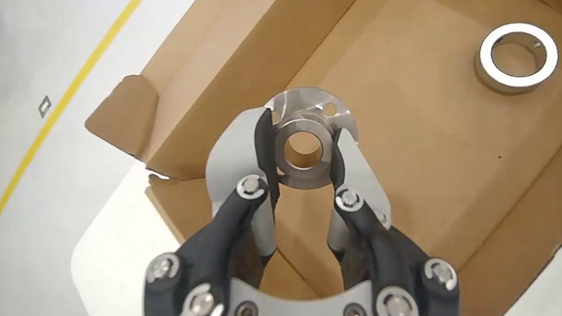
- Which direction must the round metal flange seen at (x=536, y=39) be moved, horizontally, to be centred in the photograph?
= left
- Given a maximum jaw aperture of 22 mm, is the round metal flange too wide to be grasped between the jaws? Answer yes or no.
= Yes
